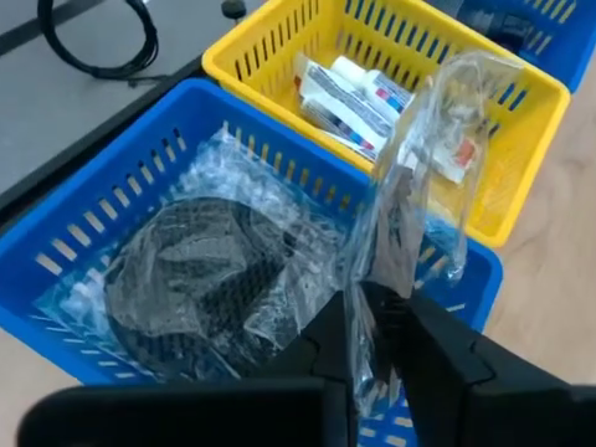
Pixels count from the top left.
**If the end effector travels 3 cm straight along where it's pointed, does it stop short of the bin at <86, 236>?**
Yes

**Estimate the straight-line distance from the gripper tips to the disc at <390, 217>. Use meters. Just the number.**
0.028

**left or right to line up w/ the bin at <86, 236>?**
left

